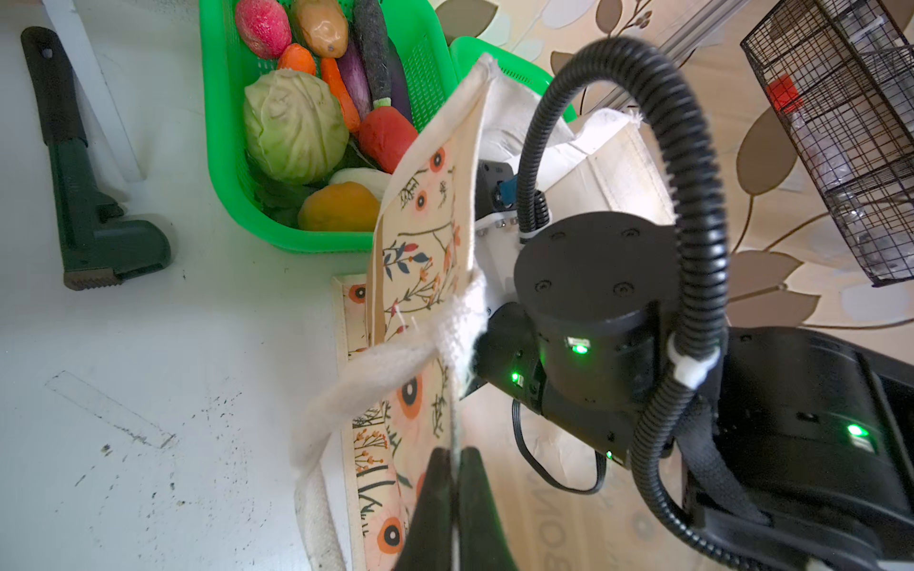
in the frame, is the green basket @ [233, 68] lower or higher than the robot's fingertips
The green basket @ [233, 68] is higher in the frame.
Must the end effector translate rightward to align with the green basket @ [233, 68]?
no
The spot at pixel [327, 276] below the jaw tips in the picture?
No.
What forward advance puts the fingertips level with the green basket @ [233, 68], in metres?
0.277 metres more.
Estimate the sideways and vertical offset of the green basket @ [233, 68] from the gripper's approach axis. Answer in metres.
The gripper should go 0.196 metres left and 0.123 metres up.
